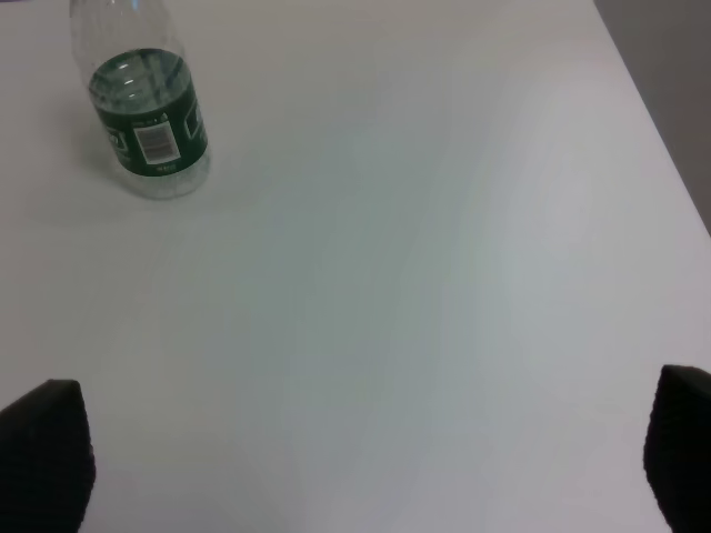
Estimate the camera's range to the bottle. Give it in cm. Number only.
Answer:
37.3
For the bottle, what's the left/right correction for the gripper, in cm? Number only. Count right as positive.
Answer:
-12.8
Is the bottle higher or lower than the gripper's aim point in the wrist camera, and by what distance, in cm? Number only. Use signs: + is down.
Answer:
-4.5
